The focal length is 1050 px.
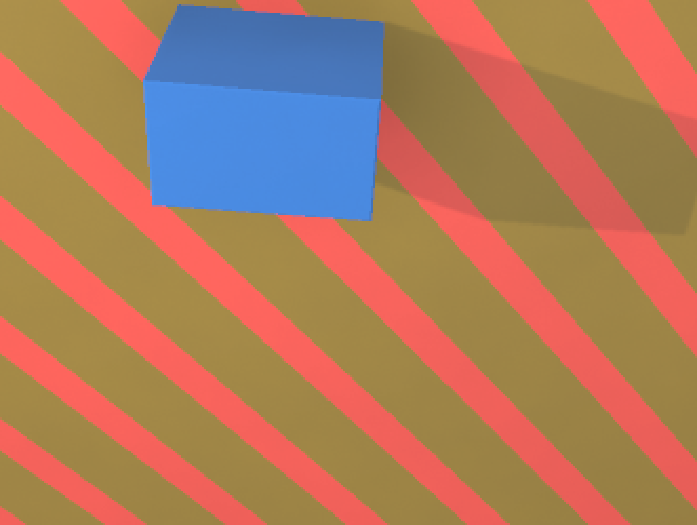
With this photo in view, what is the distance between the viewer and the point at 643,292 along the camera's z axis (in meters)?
0.296

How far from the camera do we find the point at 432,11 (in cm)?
25.4

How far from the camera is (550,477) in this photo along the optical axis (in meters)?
0.339

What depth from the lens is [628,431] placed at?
0.326 m

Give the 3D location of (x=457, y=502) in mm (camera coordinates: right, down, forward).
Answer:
(37, 81, 347)

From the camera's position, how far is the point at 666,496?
13.46 inches

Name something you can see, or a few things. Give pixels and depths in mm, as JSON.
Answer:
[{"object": "block", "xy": [266, 112], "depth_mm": 222}]

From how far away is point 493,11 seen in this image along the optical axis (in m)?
0.253

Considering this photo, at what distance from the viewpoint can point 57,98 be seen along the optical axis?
27.1cm

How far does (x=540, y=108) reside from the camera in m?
0.266
